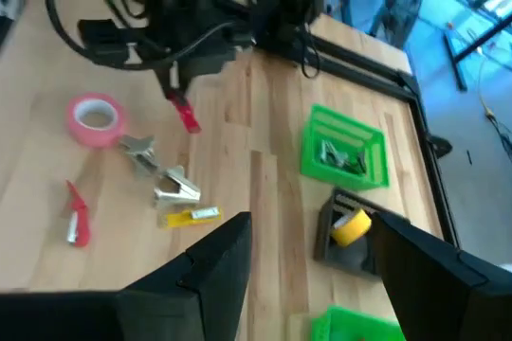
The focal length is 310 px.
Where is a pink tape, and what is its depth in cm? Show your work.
Location: (93, 136)
Edges: (96, 93), (96, 147)
Size in the image = 147 − 93 = 54 px
Real size ≈ 6.6 cm
Distance = focal length × real size ÷ size in the image = 310 × 6.6 ÷ 54 = 37.9 cm
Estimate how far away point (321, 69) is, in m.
0.629
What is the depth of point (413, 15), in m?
2.120
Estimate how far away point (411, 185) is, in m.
0.620
